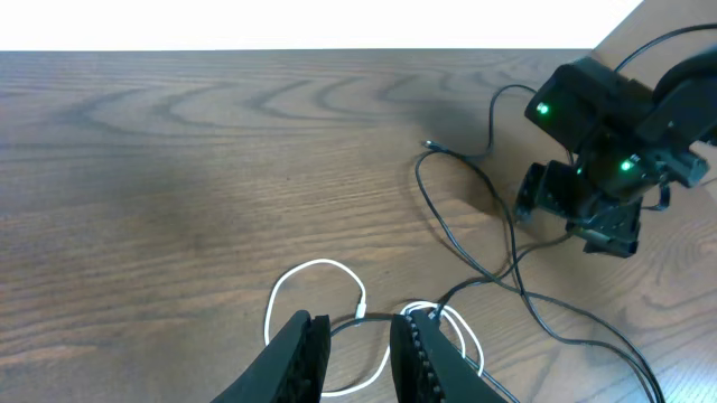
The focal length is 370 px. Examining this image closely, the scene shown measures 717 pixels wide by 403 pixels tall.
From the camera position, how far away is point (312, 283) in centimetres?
39.7

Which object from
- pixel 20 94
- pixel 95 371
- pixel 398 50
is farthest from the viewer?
pixel 398 50

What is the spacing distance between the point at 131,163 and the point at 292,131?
0.625 feet

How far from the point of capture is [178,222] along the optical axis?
0.38 meters

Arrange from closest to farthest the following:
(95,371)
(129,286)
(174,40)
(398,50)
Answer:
(95,371) < (129,286) < (174,40) < (398,50)

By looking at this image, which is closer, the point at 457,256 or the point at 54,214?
the point at 54,214

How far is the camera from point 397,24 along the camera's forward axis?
23.49 inches

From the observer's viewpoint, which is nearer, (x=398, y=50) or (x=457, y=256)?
(x=457, y=256)

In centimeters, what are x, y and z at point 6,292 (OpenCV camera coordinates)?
(-30.0, 7.7, 30.5)

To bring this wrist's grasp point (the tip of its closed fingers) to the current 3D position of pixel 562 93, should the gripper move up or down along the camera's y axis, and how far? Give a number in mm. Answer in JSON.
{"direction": "up", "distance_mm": 130}

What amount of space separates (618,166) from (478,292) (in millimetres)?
225

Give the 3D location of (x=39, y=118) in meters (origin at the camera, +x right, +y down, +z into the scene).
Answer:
(-0.340, -0.089, 0.381)

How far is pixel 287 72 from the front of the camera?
53.0cm

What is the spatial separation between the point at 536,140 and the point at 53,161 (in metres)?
0.70

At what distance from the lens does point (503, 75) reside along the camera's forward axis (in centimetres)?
71.7

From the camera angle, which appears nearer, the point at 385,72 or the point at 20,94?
the point at 20,94

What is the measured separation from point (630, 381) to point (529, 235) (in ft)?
0.74

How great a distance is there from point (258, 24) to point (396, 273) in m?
0.39

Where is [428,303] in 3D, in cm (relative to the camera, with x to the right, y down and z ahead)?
(7.9, 12.1, 43.0)

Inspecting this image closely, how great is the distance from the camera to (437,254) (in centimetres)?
46.9

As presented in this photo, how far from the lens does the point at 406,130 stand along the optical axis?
55.5 cm

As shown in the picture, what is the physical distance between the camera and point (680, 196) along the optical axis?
732mm

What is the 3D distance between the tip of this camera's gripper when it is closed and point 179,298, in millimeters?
310

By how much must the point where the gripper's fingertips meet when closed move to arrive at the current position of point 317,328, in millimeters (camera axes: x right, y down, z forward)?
(-11, 0, 1)

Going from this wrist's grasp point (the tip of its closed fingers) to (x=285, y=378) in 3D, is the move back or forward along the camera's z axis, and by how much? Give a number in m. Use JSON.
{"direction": "back", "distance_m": 0.031}

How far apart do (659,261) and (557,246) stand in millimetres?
223

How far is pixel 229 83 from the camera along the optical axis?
0.48m
